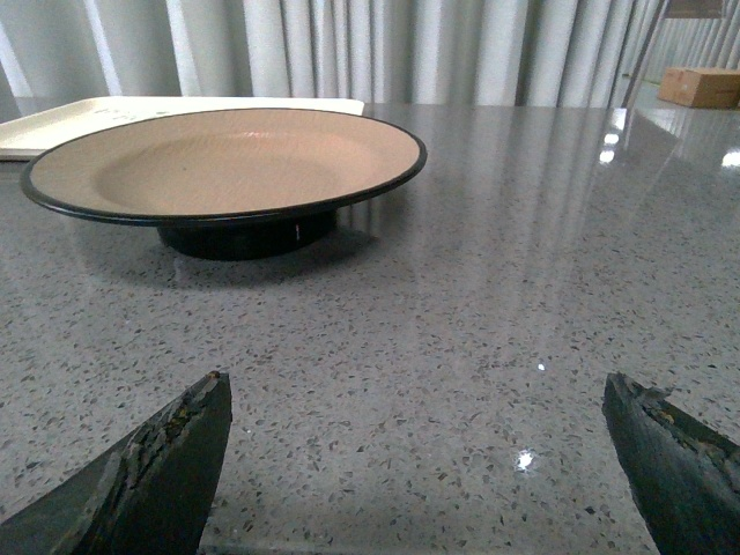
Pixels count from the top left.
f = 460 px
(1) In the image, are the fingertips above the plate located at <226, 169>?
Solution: no
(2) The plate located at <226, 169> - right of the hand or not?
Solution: no
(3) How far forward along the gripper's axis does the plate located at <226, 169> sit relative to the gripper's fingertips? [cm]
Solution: 25.3 centimeters
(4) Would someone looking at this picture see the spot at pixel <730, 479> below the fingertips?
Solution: yes
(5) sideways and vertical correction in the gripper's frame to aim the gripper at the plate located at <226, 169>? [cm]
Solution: 11.3 centimeters left, 2.5 centimeters down
